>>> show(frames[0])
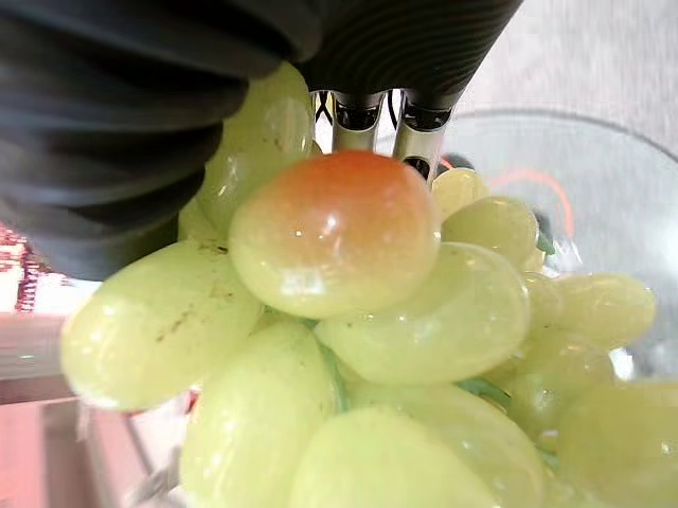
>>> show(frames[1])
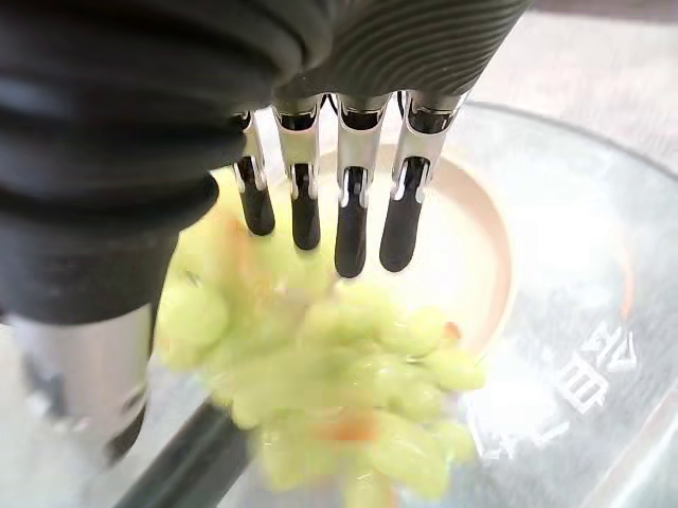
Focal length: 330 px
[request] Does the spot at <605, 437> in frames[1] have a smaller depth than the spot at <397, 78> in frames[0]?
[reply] no
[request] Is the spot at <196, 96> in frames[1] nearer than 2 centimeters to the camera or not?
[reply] no
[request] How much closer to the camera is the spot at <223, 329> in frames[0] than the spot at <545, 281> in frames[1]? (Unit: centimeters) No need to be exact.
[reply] 15 centimeters
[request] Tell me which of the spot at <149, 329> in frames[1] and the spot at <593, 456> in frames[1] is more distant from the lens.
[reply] the spot at <593, 456> in frames[1]
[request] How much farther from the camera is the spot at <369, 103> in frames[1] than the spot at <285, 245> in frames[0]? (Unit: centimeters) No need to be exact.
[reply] 3 centimeters
